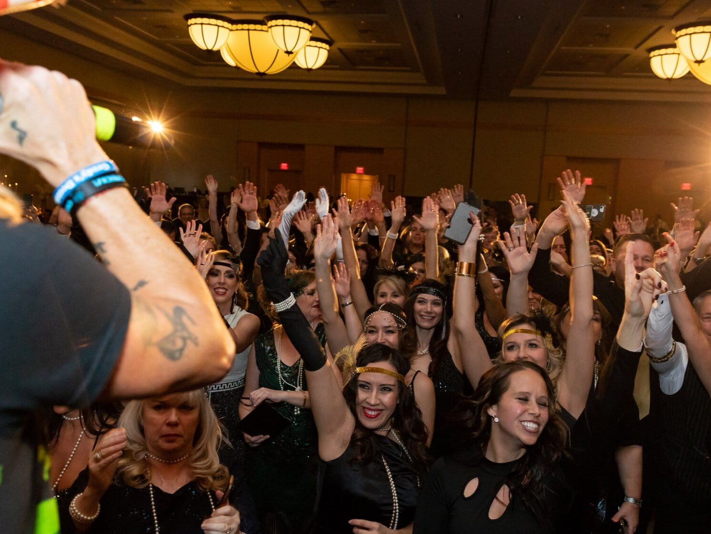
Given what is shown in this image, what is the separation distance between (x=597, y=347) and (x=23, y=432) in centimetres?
315

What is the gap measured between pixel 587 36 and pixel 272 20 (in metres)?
5.30

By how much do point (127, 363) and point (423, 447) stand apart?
81.5 inches

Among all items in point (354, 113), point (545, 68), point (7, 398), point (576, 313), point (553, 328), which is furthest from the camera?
point (354, 113)

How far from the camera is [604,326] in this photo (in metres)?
3.62

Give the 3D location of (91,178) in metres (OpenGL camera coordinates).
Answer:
(-0.32, 0.11, -0.78)

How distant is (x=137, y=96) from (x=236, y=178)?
3.16m

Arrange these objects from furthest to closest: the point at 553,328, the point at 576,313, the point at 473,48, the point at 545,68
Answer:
the point at 545,68, the point at 473,48, the point at 553,328, the point at 576,313

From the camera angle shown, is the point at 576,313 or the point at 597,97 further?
the point at 597,97

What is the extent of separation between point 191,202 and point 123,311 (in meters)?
12.6

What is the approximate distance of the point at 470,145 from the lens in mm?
15251

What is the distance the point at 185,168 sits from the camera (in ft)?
53.8

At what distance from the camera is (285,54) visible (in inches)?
342

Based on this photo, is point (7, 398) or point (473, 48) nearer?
point (7, 398)

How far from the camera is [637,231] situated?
8.26 meters

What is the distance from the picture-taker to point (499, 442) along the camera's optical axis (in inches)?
93.5

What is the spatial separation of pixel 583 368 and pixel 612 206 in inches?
539

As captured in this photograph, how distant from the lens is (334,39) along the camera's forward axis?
1159 cm

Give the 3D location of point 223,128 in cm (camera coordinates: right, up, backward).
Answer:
(-324, 341, -1613)

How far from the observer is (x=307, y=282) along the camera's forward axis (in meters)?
4.08

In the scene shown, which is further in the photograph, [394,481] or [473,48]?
[473,48]

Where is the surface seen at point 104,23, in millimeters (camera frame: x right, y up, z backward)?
(-4189, 4073, -10995)

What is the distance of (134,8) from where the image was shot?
33.1 feet
